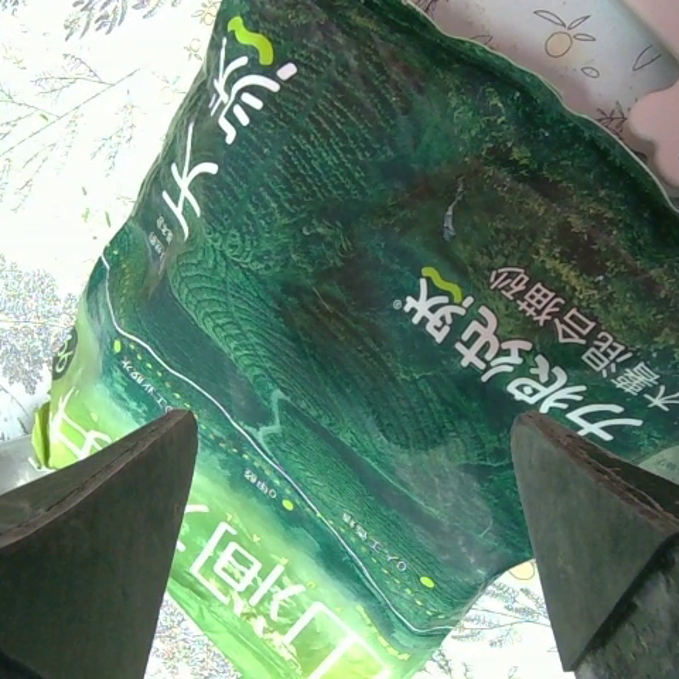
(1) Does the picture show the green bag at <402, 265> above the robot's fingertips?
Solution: Yes.
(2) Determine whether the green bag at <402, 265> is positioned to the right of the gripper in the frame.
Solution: Yes.
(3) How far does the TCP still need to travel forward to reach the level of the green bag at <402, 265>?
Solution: Around 47 mm.
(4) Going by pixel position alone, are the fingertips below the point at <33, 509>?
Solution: No.
